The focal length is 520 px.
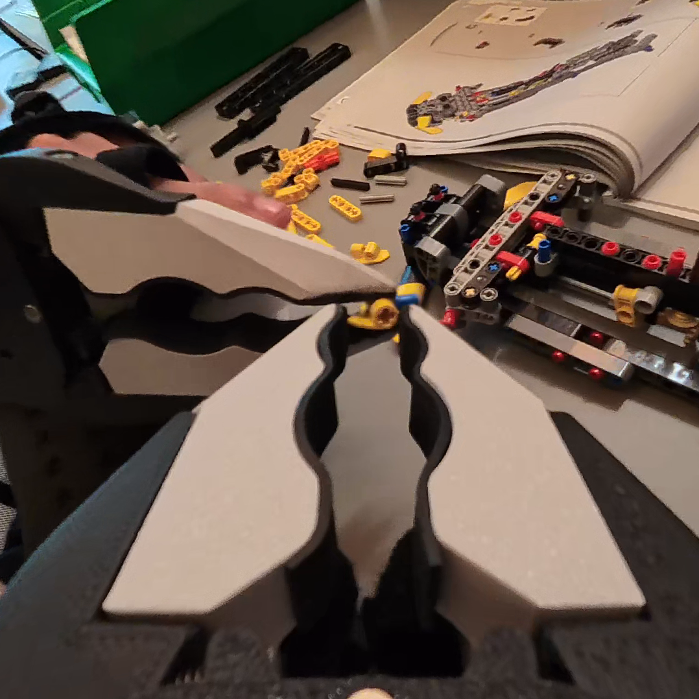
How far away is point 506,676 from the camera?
2.14 inches

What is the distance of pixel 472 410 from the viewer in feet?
0.309

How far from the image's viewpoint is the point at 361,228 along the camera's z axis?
0.323 m

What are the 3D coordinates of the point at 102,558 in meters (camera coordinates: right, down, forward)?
(-0.032, 0.028, 0.071)

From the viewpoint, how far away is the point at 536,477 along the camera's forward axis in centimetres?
7.9

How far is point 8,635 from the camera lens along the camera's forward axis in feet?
0.206

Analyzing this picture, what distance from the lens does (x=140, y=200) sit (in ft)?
0.487

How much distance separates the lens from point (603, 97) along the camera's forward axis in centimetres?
26.2

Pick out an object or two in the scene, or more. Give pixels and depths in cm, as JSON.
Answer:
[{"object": "open instruction book", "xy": [633, 93], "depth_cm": 25.5}]

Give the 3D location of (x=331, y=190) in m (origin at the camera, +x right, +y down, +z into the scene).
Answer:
(-0.009, -0.107, 0.359)

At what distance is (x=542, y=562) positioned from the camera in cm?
6.6
